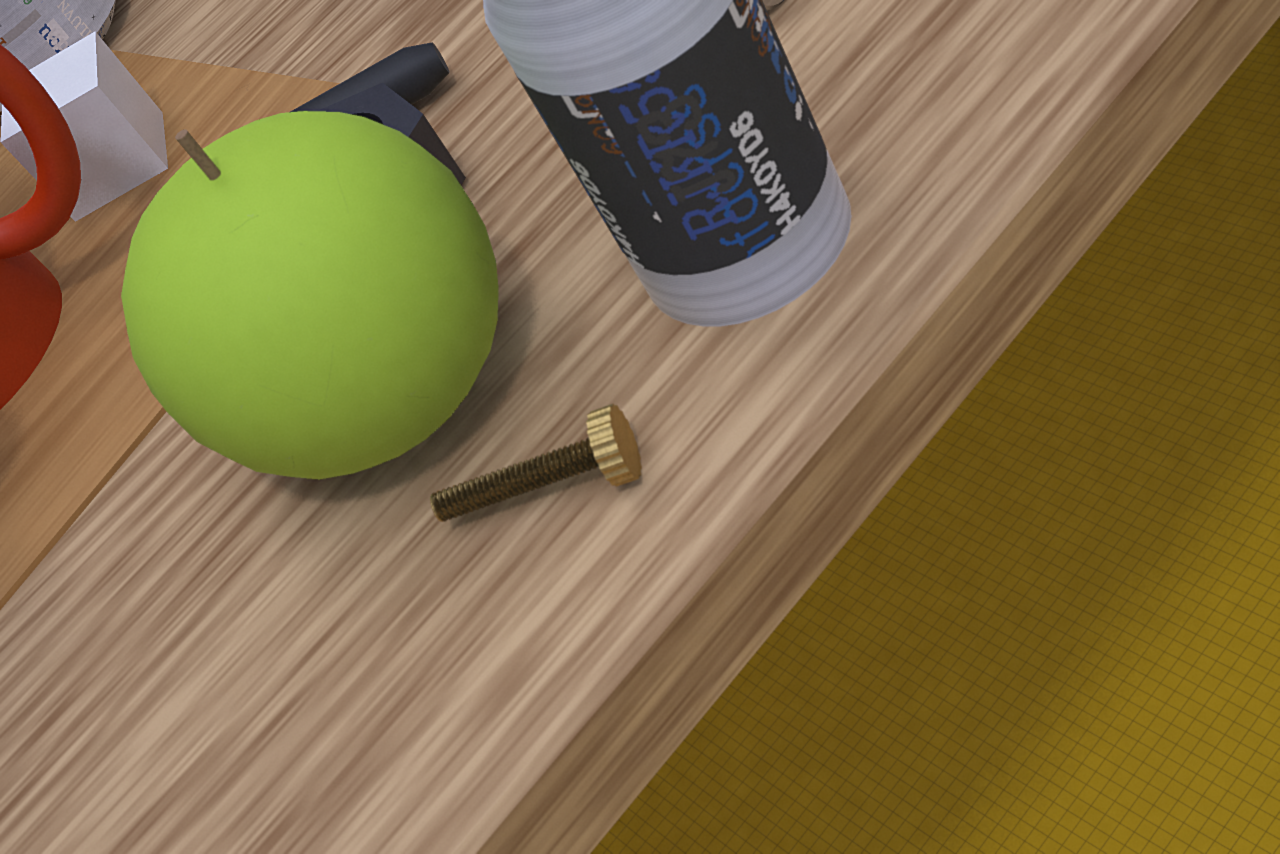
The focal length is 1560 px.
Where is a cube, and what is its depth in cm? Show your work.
Position in the image: (97, 123)
Edges: (54, 56), (130, 189)
Size in pixels = √((130 − 54)² + (189 − 56)²) = 153 px
Actual size ≈ 4.1 cm
Distance from the camera = focal length × actual size / size in pixels = 1560 × 4.1 / 153 = 41.8 cm
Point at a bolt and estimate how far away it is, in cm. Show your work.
Position in the image: (598, 450)
Edges: (432, 508), (634, 437)
Size in pixels = √((634 − 432)² + (508 − 437)²) = 214 px
Actual size ≈ 4.0 cm
Distance from the camera = focal length × actual size / size in pixels = 1560 × 4.0 / 214 = 29.2 cm
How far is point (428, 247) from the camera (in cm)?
28.1
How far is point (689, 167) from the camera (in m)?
0.27
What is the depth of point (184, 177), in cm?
28.8
